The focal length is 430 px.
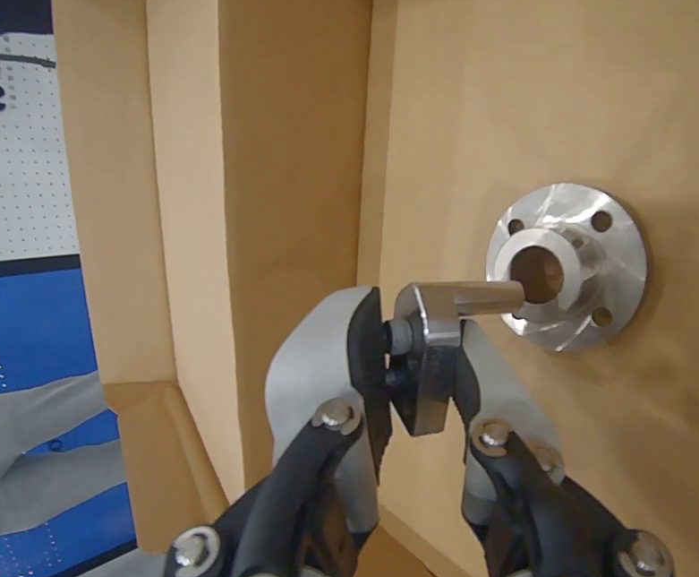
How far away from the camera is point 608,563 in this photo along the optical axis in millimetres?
65

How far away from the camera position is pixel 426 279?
0.183 meters

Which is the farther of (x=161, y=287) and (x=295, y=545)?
(x=161, y=287)

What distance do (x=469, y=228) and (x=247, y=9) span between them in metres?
0.116

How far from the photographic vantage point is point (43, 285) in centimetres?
182.5

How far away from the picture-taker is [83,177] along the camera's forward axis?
1.148 feet

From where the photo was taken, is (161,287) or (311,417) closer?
(311,417)

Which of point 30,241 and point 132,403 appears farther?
point 30,241

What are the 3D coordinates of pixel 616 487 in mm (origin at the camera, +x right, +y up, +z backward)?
(92, -69, -132)

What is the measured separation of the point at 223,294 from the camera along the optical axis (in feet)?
0.651

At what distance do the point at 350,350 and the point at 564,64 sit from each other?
111mm

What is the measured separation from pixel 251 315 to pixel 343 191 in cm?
7.2

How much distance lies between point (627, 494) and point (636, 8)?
0.493 feet

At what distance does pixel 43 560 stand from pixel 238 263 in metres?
2.525

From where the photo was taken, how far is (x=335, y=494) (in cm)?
8.7

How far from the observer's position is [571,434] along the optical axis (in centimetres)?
14.2

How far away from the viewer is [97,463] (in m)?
1.463

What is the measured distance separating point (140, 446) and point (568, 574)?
297 millimetres

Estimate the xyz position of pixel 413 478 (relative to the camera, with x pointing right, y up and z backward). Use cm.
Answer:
(3.1, -9.5, -20.4)

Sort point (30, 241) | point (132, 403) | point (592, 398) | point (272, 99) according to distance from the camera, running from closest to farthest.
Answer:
point (592, 398), point (272, 99), point (132, 403), point (30, 241)

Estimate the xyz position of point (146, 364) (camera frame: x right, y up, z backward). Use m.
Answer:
(-0.175, -0.066, -0.380)

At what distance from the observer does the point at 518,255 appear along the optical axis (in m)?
0.136

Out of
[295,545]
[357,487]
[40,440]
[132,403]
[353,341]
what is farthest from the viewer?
[40,440]
